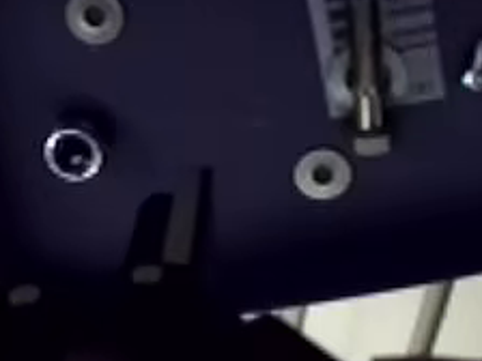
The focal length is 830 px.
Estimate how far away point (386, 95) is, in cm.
24.4
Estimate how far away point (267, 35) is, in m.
0.245
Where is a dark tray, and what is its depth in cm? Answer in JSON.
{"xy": [461, 205], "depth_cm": 26.2}
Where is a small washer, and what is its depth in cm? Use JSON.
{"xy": [321, 172], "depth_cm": 26.0}
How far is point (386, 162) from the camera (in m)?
0.258
